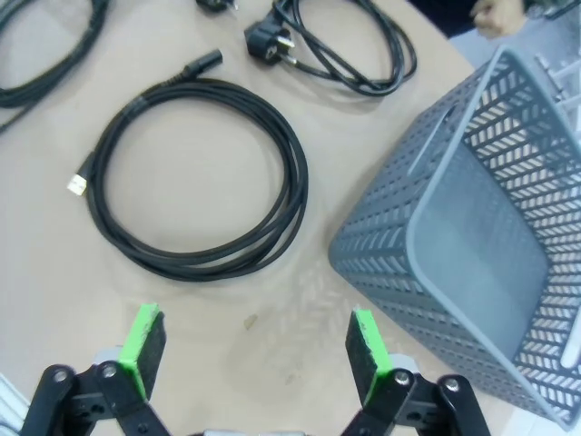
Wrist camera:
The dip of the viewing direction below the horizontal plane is 73 degrees.
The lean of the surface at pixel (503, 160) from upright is 3 degrees.
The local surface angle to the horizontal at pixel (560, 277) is 89 degrees.
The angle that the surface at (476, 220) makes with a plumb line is 89 degrees.
